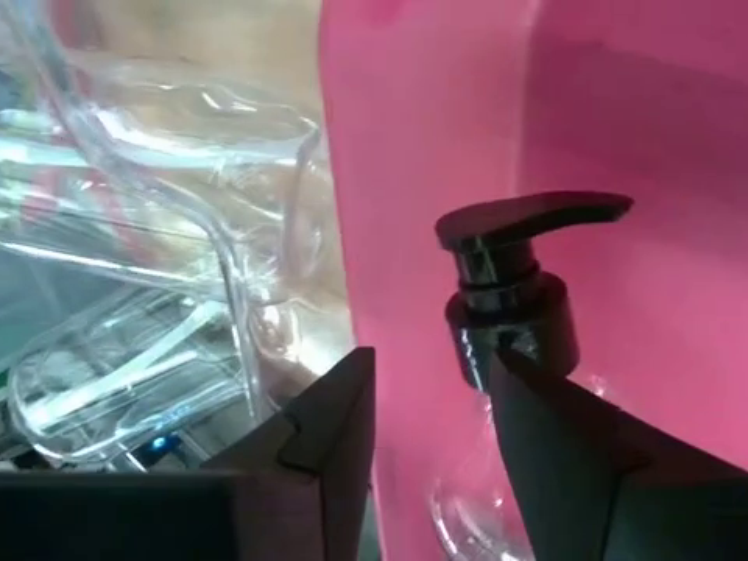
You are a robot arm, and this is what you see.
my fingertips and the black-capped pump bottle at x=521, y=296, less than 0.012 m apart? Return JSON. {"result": false}
